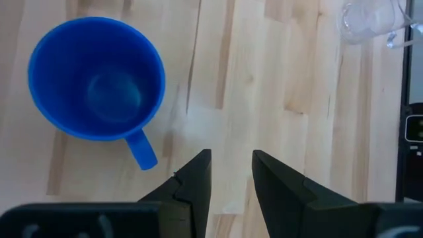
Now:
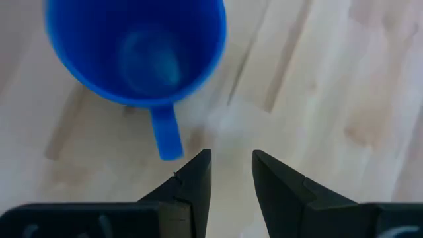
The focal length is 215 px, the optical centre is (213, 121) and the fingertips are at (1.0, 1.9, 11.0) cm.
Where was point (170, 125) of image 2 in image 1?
[143, 145]
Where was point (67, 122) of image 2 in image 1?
[59, 161]
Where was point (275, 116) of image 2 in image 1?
[227, 111]
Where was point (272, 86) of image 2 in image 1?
[219, 87]
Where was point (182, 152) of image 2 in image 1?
[157, 160]
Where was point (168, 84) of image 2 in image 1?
[134, 108]
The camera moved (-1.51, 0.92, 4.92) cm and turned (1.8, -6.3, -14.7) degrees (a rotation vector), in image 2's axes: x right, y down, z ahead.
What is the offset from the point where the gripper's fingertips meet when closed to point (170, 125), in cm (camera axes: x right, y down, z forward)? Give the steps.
Same point in image 1: (143, 145)
Lens distortion: small
Corrected for the turn = (143, 145) rotated by (-1.8, 6.3, 14.7) degrees = (163, 136)
Disparity in y = 136 - 125 = 11 px
Pixels from centre = 136 - 121 = 15 px
Depth = (focal length × move down - pixels from centre × move ahead) / disparity = (215 × 0.92 - 15 × 4.92) / 11 = (197.8 - 73.8) / 11 = 124 / 11 = 11.3 cm
Right of the camera = (x - centre x) × depth / focal length = (170 - 213) × 11.3 / 215 = -2.3 cm
Down from the camera = (y - centre y) × depth / focal length = (125 - 121) × 11.3 / 215 = 0.2 cm
From the fingertips = (right, down, depth) - fingertips = (-2.3, 0.2, 11.3) - (1.0, 1.9, 11.0) = (-3.3, -1.7, 0.3) cm
Between the fingers? maybe
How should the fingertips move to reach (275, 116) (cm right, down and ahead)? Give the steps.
Same point in image 1: (227, 111)
Lens distortion: small
Corrected for the turn = (227, 111) rotated by (-1.8, 6.3, 14.7) degrees = (252, 125)
Disparity in x = 252 - 275 = -23 px
Pixels from centre = 252 - 213 = 39 px
Depth = (focal length × move right - pixels from centre × move ahead) / disparity = (215 × (-1.51) - 39 × 4.92) / (-23) = (-324.65 - 191.88) / (-23) = -516.53 / (-23) = 22.5 cm
Right of the camera = (x - centre x) × depth / focal length = (275 - 213) × 22.5 / 215 = 6.5 cm
Down from the camera = (y - centre y) × depth / focal length = (116 - 121) × 22.5 / 215 = -0.5 cm
From the fingertips = (right, down, depth) - fingertips = (6.5, -0.5, 22.5) - (1.0, 1.9, 11.0) = (5.5, -2.4, 11.5) cm
Between the fingers? no
